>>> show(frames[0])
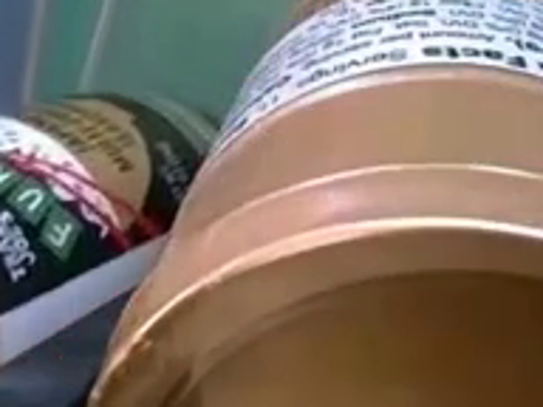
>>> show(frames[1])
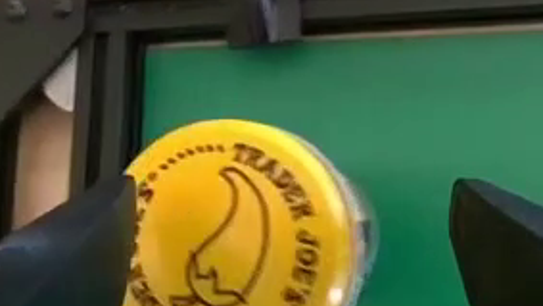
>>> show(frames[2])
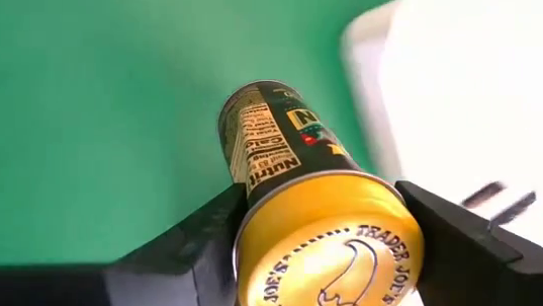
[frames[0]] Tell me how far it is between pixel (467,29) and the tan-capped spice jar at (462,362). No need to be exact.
It comes to 4 cm.

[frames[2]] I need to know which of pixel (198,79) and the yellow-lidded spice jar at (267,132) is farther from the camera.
Pixel (198,79) sits farther back.

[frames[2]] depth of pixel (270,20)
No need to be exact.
The camera is 26 cm from pixel (270,20).

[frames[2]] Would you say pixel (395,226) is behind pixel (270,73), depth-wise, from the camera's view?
No

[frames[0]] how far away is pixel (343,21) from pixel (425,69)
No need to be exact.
2 cm

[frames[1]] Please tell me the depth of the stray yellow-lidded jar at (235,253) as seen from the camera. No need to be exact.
The depth is 11 cm.

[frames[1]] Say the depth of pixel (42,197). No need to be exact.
Around 24 cm.

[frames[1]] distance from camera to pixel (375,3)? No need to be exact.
Its depth is about 21 cm.

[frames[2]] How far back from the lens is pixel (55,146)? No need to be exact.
About 23 cm.

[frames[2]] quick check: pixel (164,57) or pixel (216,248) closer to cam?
The nearer one is pixel (216,248).

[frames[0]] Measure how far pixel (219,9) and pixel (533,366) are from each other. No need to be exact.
About 16 cm.

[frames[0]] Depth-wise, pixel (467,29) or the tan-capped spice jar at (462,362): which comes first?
the tan-capped spice jar at (462,362)

